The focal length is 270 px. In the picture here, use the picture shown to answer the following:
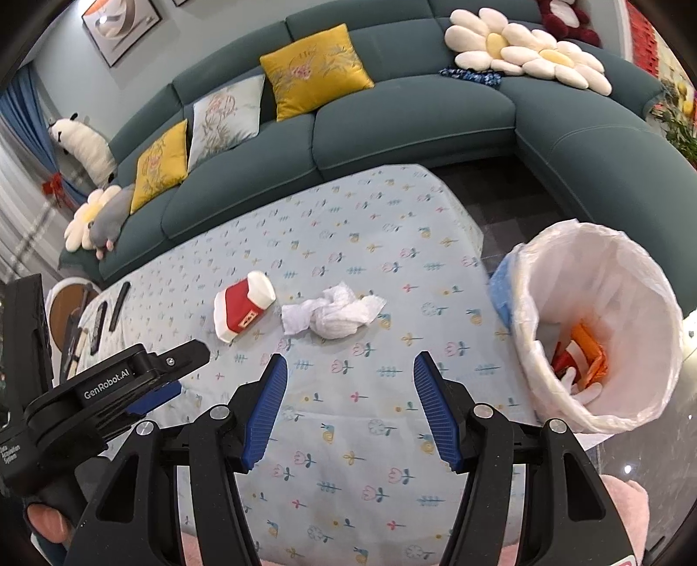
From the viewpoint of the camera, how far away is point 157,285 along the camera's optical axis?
1.636ft

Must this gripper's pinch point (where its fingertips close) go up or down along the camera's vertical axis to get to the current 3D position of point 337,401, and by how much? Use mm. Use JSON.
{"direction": "down", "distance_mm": 74}

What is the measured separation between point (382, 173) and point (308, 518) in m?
0.507

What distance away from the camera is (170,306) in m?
0.439

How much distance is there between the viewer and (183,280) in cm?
47.0

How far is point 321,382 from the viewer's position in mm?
276

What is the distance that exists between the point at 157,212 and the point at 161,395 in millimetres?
1134

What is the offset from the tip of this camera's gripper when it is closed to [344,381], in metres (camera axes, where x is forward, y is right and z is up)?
(0.139, -0.007, -0.055)

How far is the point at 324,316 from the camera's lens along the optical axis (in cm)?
28.5

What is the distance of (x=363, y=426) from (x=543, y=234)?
28.7 centimetres

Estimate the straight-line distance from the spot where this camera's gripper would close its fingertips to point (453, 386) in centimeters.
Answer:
5.4

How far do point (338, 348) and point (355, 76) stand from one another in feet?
3.472

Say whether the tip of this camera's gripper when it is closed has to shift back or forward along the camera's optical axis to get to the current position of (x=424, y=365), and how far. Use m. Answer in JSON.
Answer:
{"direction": "back", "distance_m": 0.023}

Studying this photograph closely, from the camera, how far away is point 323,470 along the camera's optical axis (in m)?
0.222

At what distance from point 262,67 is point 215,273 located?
1159mm

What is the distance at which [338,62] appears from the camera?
792 millimetres

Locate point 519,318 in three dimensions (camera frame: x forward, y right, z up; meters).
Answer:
(0.213, 0.155, -0.023)

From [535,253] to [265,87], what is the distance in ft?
4.187

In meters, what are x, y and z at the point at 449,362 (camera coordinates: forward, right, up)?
(0.245, 0.097, -0.068)

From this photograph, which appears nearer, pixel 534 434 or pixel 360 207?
pixel 534 434

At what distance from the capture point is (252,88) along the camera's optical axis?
89.6cm

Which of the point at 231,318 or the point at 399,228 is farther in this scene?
the point at 399,228

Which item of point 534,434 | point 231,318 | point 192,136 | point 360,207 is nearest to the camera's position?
point 534,434

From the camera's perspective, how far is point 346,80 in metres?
0.824

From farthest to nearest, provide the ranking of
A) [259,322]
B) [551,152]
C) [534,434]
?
[551,152], [259,322], [534,434]

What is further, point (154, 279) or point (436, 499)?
point (154, 279)

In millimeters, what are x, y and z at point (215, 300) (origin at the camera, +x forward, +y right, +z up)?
(356, -194, -11)
